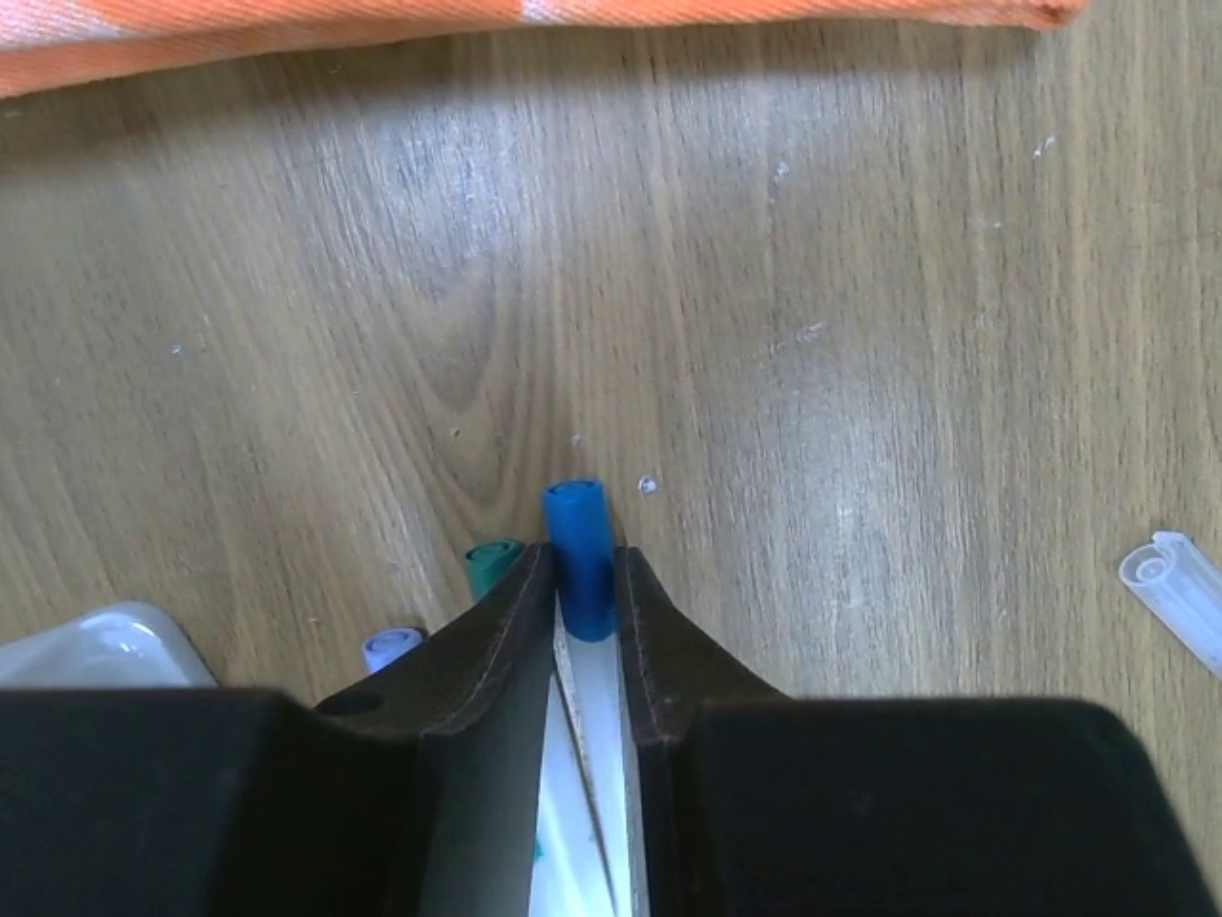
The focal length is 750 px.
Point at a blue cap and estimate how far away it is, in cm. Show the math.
Pixel: (575, 505)
Edge pixels: (571, 480), (598, 638)
Size in the image = √((598 − 571)² + (638 − 480)²) = 160 px
Real size ≈ 3.2 cm
Depth = focal length × real size / size in the image = 750 × 3.2 / 160 = 15.0 cm
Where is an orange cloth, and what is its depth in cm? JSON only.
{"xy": [58, 42], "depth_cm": 10.0}
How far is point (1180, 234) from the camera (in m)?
0.14
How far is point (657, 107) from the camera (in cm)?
13.5
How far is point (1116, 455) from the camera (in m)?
0.15
